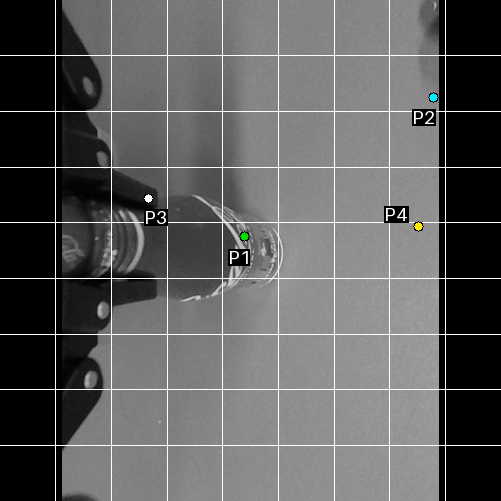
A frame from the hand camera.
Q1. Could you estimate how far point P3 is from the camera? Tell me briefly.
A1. The camera is separated from point P3 by 14.4 cm.

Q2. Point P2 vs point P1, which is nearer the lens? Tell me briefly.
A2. Of point P2 and point P1, the lower depth value goes to point P1.

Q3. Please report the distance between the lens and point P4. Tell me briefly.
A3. In camera coordinates, point P4 has a depth of 26.0 cm.

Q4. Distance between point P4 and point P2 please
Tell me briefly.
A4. The distance of point P4 from point P2 is about 8.4 cm.

